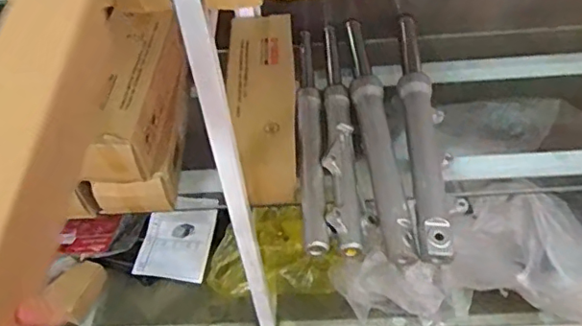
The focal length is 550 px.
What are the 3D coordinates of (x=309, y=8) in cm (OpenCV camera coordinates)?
(3.3, -27.5, 97.8)

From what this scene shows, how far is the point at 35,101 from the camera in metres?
0.35

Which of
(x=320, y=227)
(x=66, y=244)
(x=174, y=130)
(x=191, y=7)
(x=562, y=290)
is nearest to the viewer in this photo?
(x=191, y=7)

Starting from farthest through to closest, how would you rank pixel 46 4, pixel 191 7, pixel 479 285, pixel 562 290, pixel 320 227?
pixel 479 285, pixel 562 290, pixel 320 227, pixel 191 7, pixel 46 4

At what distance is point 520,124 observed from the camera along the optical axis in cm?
100.3

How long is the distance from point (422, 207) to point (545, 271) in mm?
321

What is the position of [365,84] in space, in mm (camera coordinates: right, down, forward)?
(115, -121, 859)

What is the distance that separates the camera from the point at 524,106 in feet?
3.26

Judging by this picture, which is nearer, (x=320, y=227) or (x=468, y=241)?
(x=320, y=227)

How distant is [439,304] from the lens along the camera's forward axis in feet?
3.25

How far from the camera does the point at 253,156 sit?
0.75m

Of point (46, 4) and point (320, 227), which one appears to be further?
point (320, 227)

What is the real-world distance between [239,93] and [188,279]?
0.46 meters

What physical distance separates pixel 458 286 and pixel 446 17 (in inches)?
19.24

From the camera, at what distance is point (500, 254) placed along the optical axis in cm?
95.4

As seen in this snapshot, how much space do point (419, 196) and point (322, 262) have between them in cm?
39.5

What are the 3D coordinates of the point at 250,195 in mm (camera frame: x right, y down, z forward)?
(-57, 44, 769)

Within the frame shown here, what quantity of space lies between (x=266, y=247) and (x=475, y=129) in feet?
1.51

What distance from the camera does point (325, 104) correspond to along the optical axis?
2.807 feet

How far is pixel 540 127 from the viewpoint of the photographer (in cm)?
99.8

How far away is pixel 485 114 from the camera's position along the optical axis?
1004 millimetres

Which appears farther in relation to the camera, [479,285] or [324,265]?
[324,265]

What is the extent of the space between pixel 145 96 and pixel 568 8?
75.2 cm
